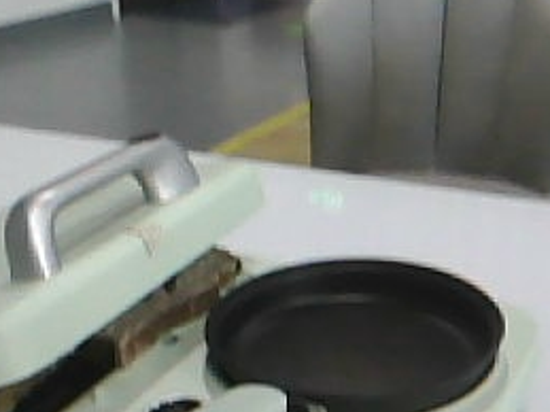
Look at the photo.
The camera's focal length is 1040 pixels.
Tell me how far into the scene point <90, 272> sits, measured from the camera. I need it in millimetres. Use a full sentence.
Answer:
In camera coordinates, point <90, 272> has a depth of 516 millimetres.
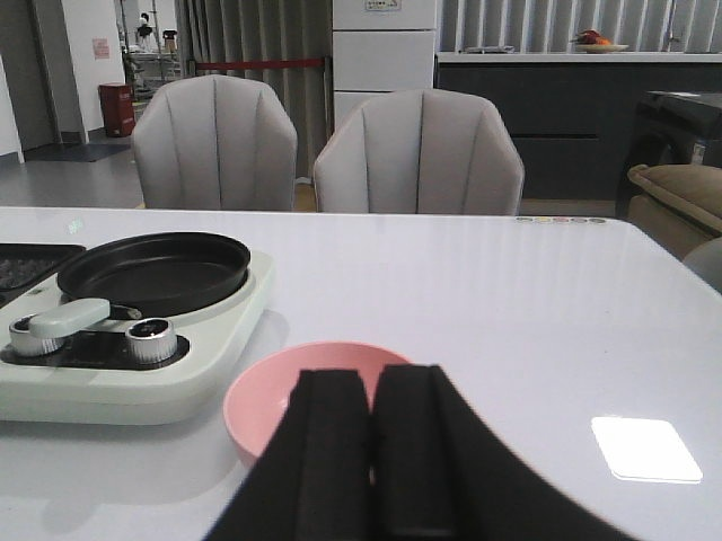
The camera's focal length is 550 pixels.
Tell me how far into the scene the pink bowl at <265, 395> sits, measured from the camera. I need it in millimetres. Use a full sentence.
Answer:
In camera coordinates, the pink bowl at <265, 395> has a depth of 377 millimetres.
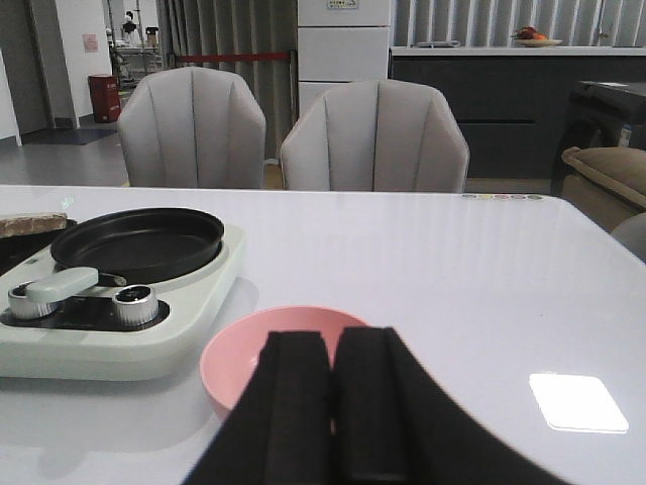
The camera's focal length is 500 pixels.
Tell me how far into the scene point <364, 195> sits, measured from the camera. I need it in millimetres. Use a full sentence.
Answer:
In camera coordinates, point <364, 195> has a depth of 898 millimetres.
